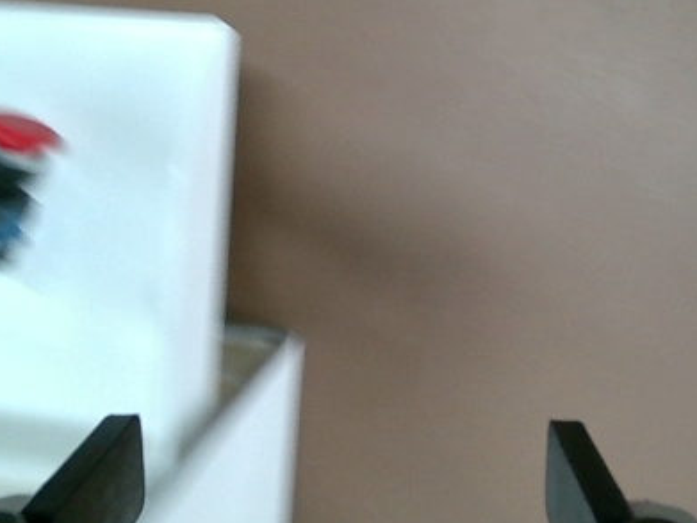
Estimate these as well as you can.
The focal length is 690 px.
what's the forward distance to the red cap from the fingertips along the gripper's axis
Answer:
19.3 cm.
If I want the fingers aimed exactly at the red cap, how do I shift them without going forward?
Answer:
17.8 cm to the left; 6.4 cm up.
